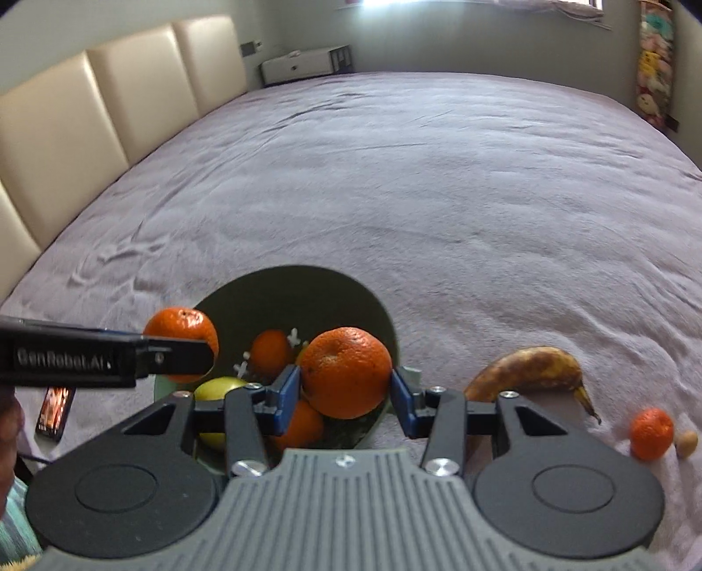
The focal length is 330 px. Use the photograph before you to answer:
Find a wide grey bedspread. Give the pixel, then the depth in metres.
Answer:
(395, 175), 0.550 metres

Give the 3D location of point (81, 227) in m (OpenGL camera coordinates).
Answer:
(-0.783, 0.203, -0.723)

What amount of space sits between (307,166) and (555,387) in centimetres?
58.7

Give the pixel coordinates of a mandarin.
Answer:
(652, 433)

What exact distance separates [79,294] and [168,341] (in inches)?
21.87

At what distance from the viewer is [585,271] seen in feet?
1.07

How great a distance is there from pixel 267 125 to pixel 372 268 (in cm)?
79.5

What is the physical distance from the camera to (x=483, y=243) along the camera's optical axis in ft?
1.29

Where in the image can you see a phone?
[55,411]

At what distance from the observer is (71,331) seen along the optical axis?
0.08 meters

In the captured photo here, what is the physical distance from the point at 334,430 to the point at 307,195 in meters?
0.41

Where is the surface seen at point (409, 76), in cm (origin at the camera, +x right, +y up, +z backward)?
(27.7, 96.7, -119.7)

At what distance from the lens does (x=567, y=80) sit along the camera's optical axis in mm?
1435

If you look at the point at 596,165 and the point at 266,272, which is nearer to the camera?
the point at 266,272

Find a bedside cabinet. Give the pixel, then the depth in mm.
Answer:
[305, 65], 1642 mm

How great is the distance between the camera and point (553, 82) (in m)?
1.49

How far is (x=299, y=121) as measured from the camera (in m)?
0.89

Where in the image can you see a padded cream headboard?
(88, 113)

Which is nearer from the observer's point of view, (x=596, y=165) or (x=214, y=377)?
(x=214, y=377)

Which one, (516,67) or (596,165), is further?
(516,67)

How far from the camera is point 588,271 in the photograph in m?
0.33

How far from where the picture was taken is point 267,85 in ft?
5.82

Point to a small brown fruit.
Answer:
(687,444)
